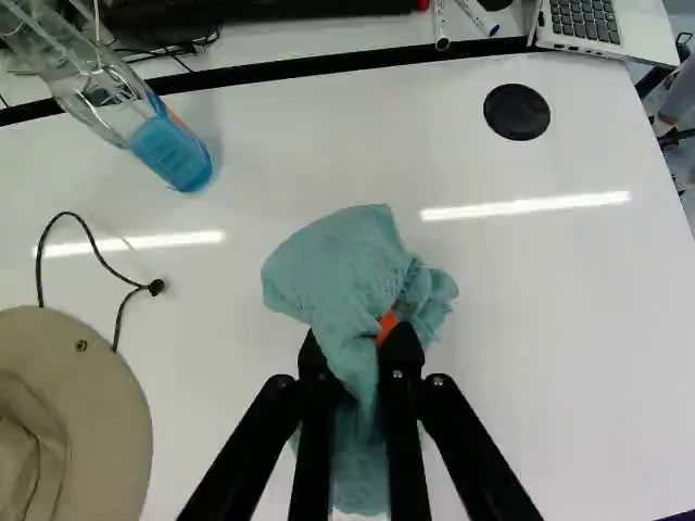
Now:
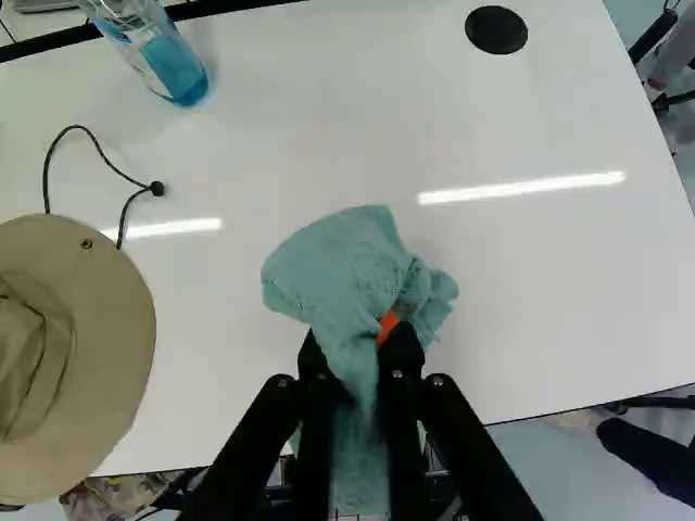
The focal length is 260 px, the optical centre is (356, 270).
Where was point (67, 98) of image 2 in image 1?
[60, 175]
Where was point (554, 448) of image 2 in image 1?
hidden
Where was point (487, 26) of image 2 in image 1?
[506, 108]
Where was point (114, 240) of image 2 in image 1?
[110, 341]
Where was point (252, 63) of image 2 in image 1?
[259, 145]
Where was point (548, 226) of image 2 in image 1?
[572, 335]
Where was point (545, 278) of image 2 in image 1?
[568, 394]
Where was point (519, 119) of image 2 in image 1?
[540, 213]
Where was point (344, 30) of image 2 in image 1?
[356, 110]
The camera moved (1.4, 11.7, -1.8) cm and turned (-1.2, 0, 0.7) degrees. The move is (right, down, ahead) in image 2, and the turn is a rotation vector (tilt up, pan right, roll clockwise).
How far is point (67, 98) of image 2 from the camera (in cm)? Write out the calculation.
Same point in image 1: (60, 175)
Lens distortion: too large to triangulate
Depth by eye ≈ 35.5 cm
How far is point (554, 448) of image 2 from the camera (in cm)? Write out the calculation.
Same point in image 1: hidden, so can't triangulate
Depth by eye ≈ 96.6 cm
